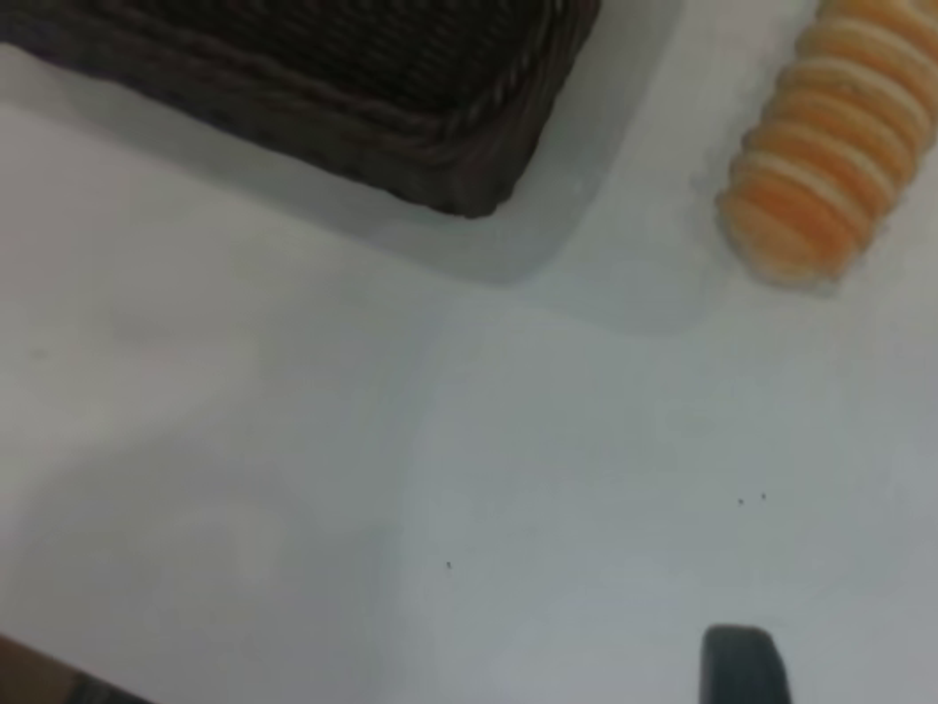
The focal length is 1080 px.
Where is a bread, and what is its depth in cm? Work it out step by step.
Position in the image: (850, 135)
Edge pixels: (775, 86), (921, 165)
Size in pixels = sqrt((921 - 775)**2 + (165 - 86)**2) = 166 px
Physical size ~ 6.3 cm
Depth = focal length * physical size / size in pixels = 1080 * 6.3 / 166 = 41.0 cm
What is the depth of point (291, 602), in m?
0.405
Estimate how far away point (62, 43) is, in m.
0.408
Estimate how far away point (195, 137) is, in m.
0.462
